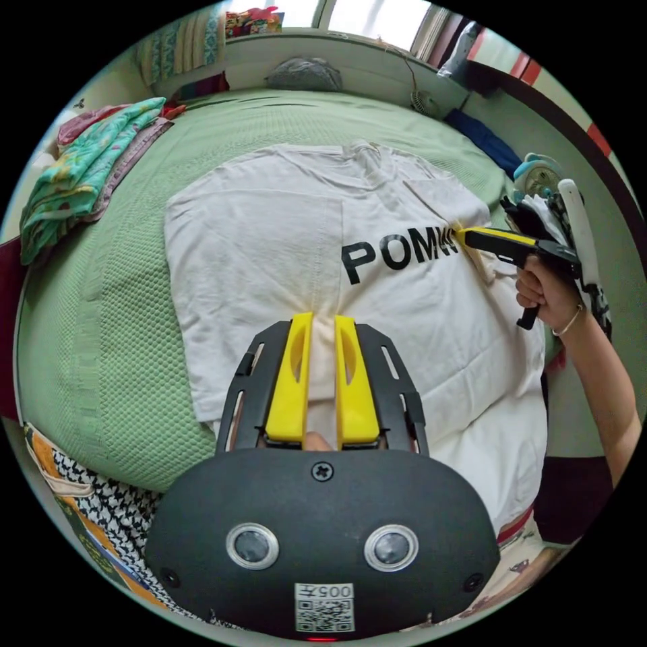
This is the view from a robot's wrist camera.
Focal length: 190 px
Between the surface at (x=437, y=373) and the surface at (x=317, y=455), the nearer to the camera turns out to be the surface at (x=317, y=455).
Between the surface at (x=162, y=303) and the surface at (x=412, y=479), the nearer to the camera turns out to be the surface at (x=412, y=479).
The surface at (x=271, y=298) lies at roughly 0.180 meters from the camera.
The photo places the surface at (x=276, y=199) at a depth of 0.200 meters.
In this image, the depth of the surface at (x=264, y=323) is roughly 0.174 meters.
